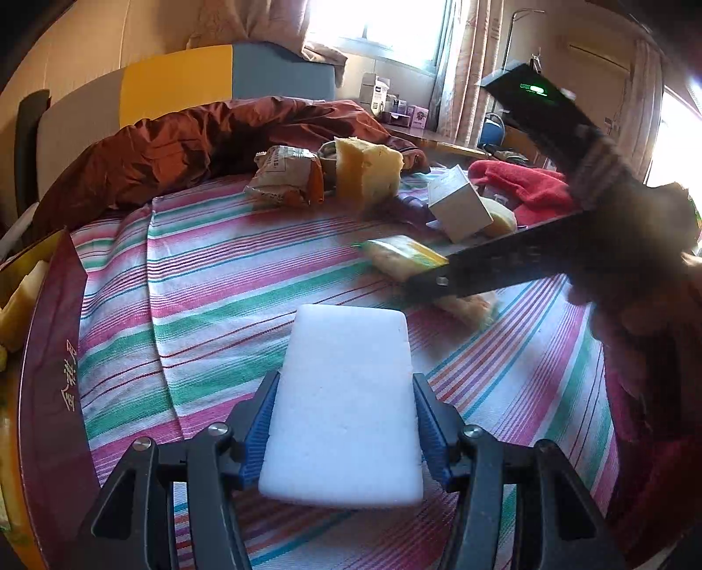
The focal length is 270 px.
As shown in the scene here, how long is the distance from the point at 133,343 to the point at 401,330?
14.9cm

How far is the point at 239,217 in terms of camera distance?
23.9cm

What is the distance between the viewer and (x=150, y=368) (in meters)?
0.11

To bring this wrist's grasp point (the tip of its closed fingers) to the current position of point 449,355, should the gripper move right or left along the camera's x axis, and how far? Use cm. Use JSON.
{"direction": "right", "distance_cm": 6.2}

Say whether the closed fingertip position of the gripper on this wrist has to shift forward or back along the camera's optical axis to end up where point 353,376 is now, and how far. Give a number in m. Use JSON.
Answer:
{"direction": "back", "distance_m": 0.021}

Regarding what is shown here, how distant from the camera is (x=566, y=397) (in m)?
0.13

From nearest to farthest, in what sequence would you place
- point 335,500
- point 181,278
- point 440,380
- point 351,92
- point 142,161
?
point 335,500, point 440,380, point 181,278, point 142,161, point 351,92

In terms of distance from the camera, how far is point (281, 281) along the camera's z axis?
180 millimetres

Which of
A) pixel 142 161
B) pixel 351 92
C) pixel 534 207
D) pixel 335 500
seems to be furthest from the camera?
pixel 351 92

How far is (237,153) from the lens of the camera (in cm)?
32.2

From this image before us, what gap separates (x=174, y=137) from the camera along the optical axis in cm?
23.0

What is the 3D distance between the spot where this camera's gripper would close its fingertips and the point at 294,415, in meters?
0.04

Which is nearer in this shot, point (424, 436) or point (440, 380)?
point (424, 436)

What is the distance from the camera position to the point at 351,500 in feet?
0.24

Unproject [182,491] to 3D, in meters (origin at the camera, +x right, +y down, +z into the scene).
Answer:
(-0.065, 0.075, 0.075)

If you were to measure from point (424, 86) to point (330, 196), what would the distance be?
4.932 ft

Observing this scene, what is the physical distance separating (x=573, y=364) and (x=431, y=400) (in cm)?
16.1

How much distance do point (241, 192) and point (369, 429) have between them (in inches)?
11.77

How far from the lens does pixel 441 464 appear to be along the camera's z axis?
68mm

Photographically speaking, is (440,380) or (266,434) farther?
(440,380)

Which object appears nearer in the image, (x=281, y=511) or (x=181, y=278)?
(x=281, y=511)

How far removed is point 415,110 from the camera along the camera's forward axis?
1.05m

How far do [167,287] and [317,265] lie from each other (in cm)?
11.1

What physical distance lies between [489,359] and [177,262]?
232mm

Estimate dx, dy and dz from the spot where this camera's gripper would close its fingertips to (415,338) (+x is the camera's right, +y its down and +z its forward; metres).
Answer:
(0.042, -0.016, 0.027)

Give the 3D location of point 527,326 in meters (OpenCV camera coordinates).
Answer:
(0.144, 0.016, 0.179)

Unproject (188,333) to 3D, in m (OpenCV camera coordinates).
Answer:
(-0.088, 0.015, 0.133)
